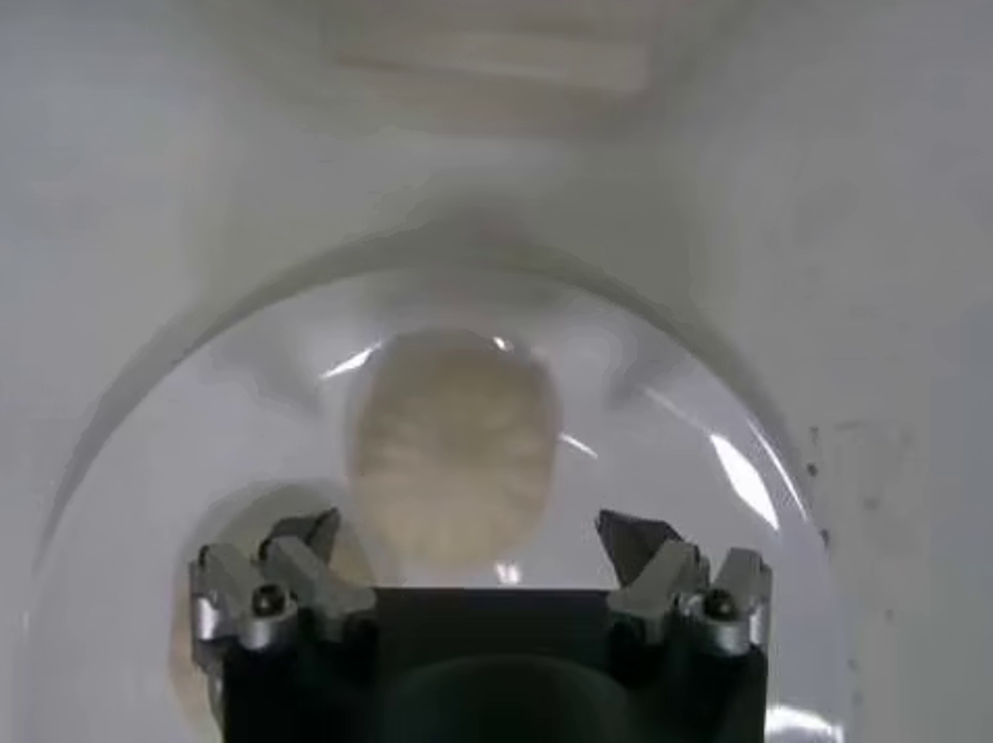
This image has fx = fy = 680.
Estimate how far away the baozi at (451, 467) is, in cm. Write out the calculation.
Physical size ≈ 9.4 cm
Edges: (435, 567), (474, 333)
Apparent size = √((474 − 435)² + (567 − 333)²) = 237 px
Depth = focal length × physical size ÷ apparent size = 680 × 9.4 ÷ 237 = 27.0 cm
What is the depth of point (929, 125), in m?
0.309
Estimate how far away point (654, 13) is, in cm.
30.1
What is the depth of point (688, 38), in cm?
30.2
